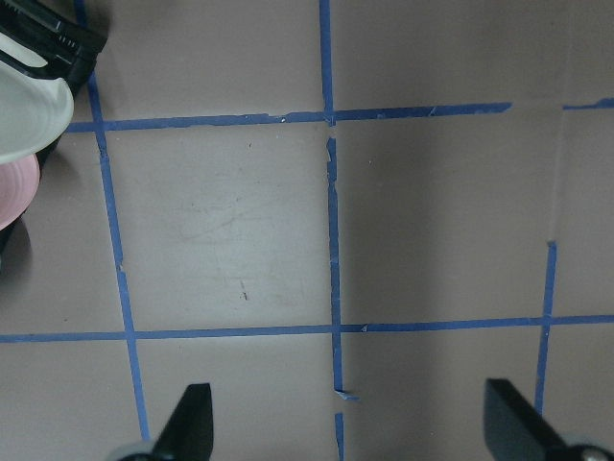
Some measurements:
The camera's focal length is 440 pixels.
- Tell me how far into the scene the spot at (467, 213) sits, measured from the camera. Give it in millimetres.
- 480 millimetres or so.
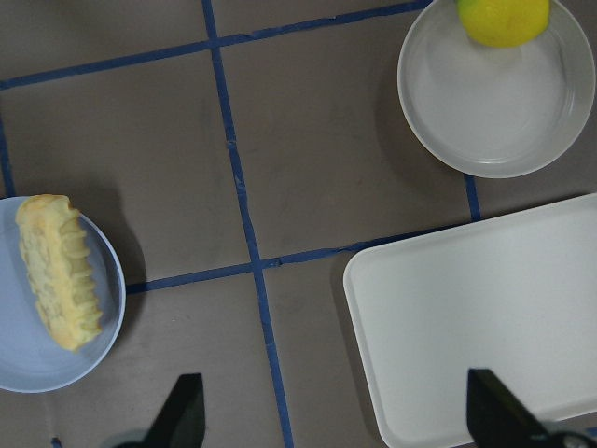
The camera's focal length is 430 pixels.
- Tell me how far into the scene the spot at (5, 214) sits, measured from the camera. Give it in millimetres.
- 448 millimetres or so.
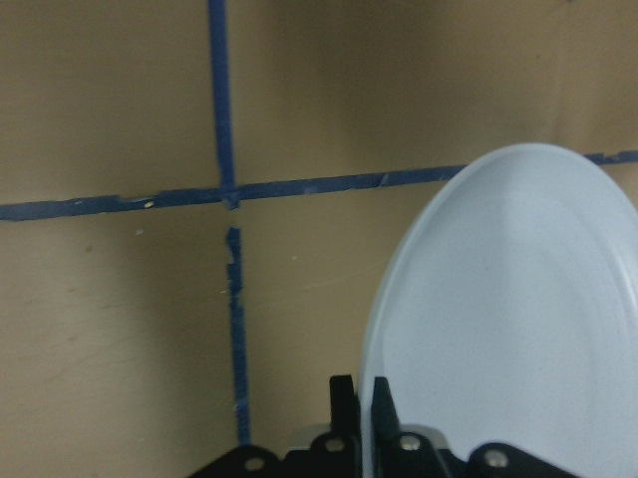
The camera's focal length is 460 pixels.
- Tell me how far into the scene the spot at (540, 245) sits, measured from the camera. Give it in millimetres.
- 203 millimetres or so.
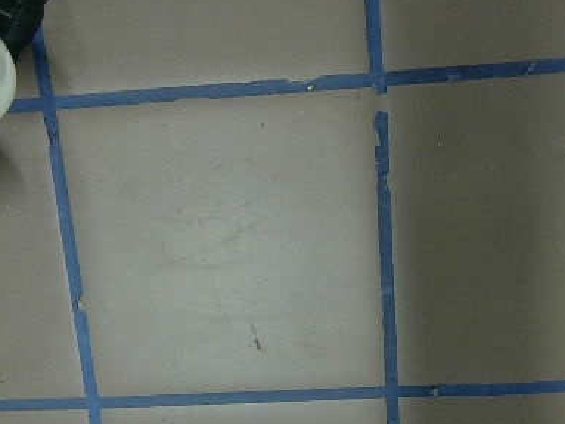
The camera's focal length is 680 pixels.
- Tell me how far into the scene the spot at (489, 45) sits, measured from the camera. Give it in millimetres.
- 475 millimetres or so.
